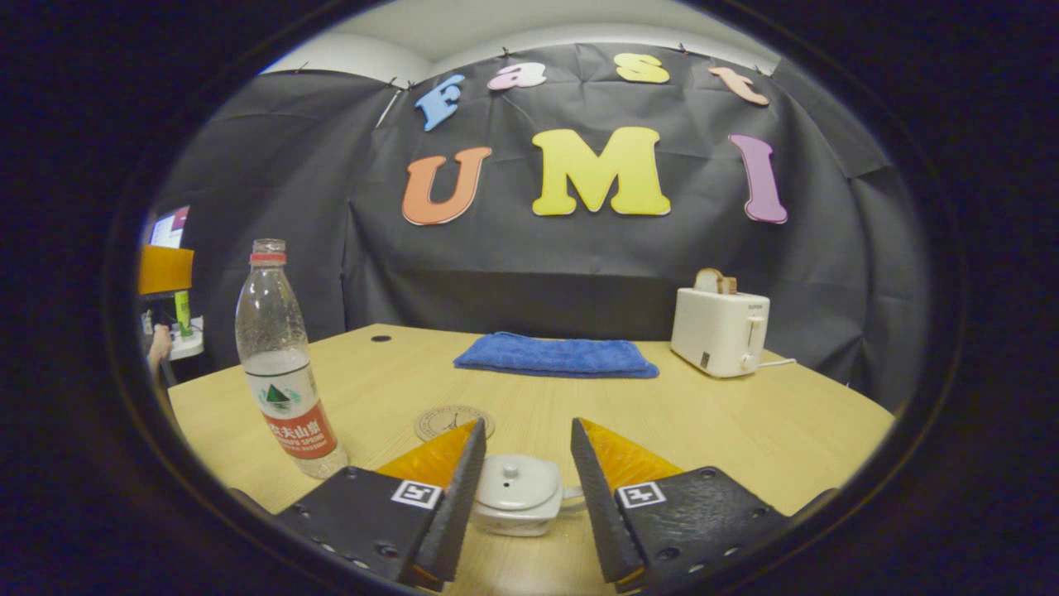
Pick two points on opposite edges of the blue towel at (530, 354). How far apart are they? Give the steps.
Actual size ≈ 33.8 cm
Opposite edges: (466, 350), (650, 362)
Apparent size = sqrt((650 - 466)^2 + (362 - 350)^2) = 184 px
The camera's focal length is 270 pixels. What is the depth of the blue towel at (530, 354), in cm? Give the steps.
Distance = focal length * actual size / apparent size = 270 * 33.8 / 184 = 49.6 cm
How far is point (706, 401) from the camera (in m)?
0.328
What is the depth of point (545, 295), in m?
0.711
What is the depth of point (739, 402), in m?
0.303
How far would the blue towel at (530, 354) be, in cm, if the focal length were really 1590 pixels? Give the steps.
Distance = focal length * actual size / apparent size = 1590 * 33.8 / 184 = 292.1 cm
